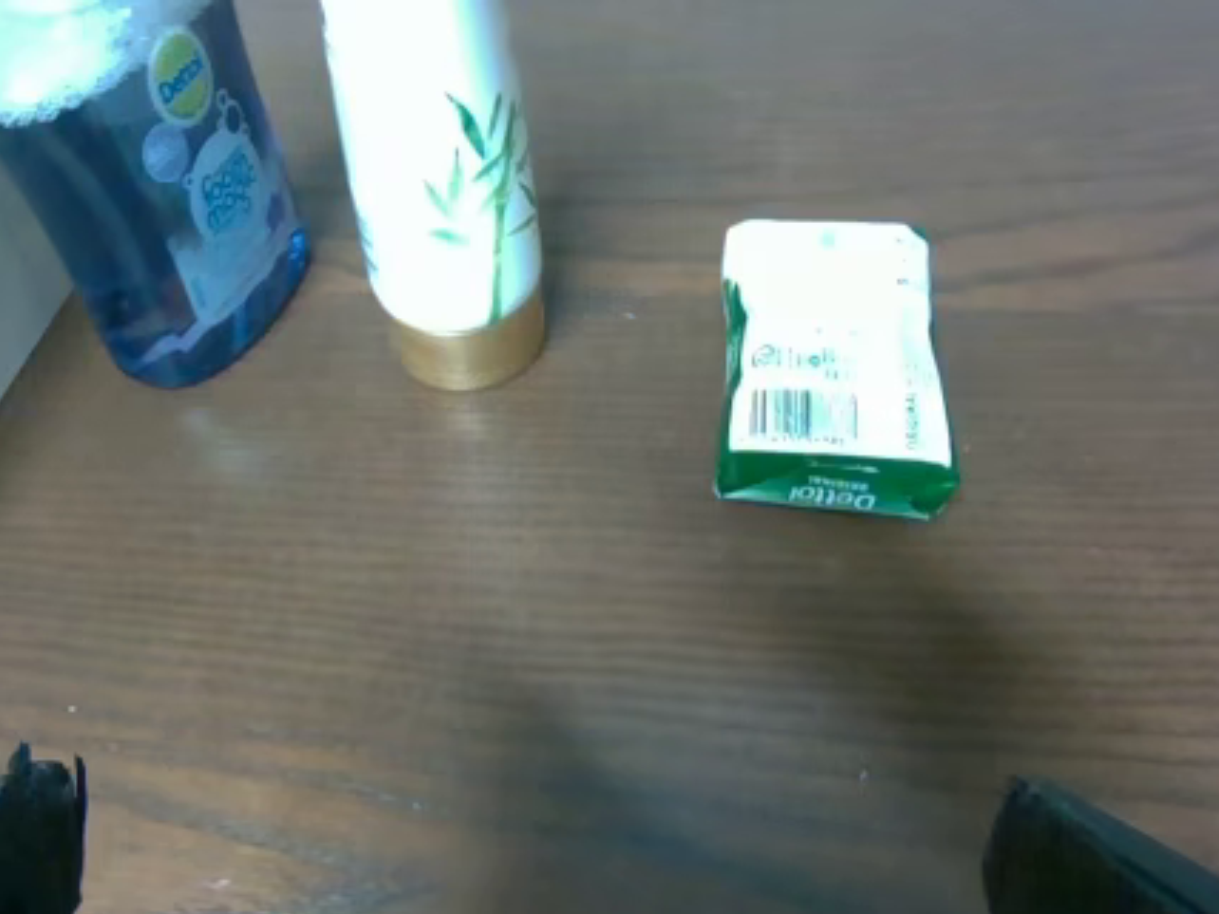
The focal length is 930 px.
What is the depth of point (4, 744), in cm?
21.9
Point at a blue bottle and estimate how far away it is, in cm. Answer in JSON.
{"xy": [103, 89], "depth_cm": 21.5}
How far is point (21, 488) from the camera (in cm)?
26.5
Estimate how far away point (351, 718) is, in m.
0.216
